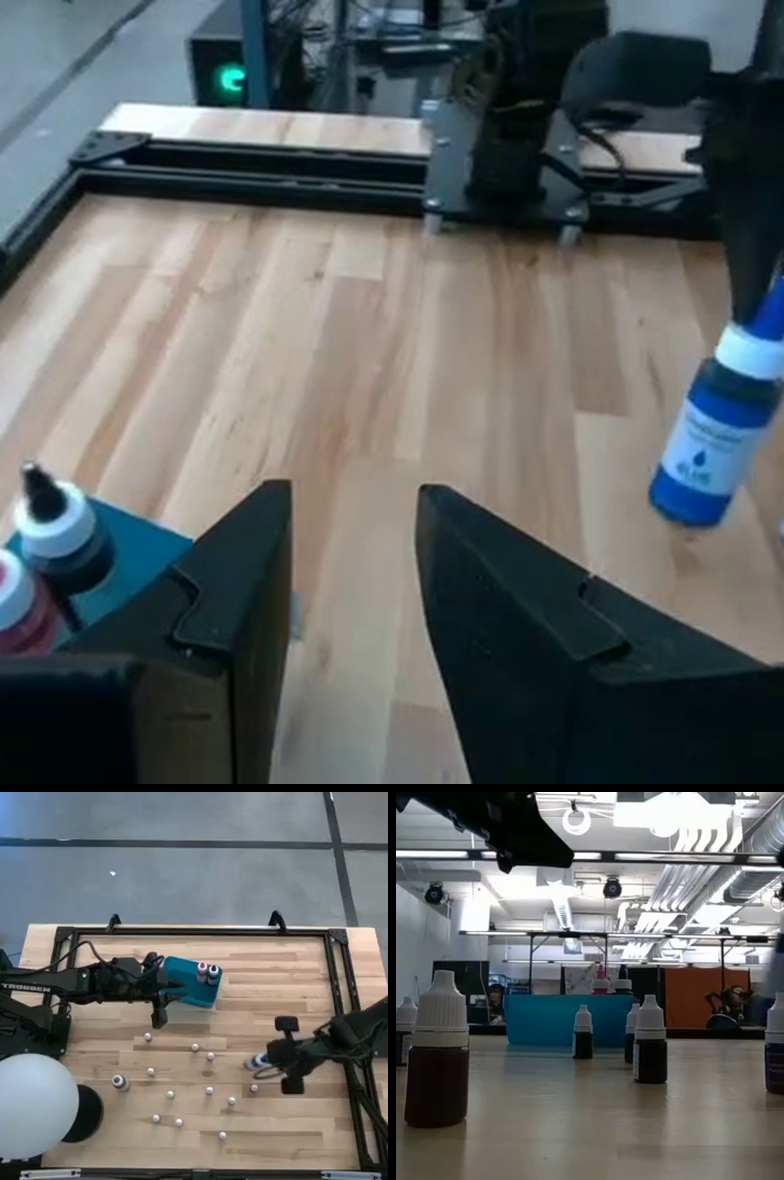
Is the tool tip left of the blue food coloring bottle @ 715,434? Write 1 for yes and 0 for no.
1
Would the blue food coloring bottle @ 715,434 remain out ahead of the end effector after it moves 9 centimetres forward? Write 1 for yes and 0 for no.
1
